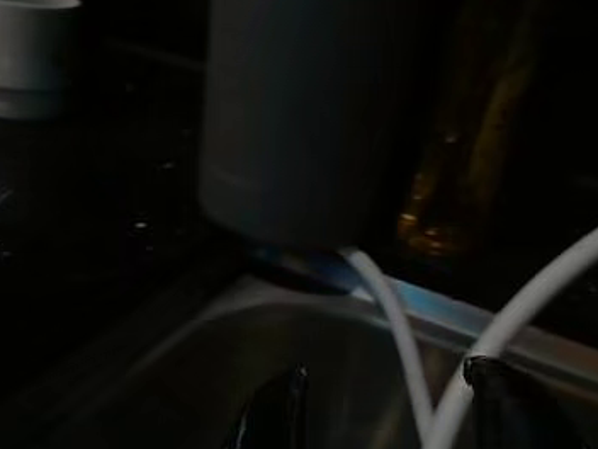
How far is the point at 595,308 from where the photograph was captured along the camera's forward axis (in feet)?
1.283

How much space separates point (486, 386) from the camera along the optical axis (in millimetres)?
99

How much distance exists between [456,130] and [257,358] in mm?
172

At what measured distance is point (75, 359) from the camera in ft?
0.953

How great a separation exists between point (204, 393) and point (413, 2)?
9.06 inches

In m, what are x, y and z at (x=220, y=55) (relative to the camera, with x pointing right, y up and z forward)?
(-0.042, 0.090, 0.378)

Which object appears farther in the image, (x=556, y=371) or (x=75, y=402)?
(x=556, y=371)

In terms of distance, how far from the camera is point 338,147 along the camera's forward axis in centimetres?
37.3

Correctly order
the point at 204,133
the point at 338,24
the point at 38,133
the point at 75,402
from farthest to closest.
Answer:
the point at 38,133
the point at 204,133
the point at 338,24
the point at 75,402

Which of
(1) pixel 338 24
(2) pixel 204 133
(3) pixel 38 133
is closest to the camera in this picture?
(1) pixel 338 24

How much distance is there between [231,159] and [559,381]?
222mm

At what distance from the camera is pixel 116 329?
1.037 feet

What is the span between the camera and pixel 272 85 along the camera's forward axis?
36.0cm

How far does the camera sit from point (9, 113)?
0.501 metres

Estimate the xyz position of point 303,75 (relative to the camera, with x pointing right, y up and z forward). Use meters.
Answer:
(0.002, 0.075, 0.354)

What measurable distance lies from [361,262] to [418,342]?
58 mm

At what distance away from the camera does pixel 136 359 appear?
324 millimetres

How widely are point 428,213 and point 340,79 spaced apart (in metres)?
0.108

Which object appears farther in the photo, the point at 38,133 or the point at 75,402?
the point at 38,133

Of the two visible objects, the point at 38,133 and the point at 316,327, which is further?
the point at 38,133

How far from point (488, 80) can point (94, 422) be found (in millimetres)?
264

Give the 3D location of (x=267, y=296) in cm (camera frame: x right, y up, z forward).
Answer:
(-1.8, -4.2, 40.0)

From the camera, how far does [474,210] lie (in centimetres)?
41.1
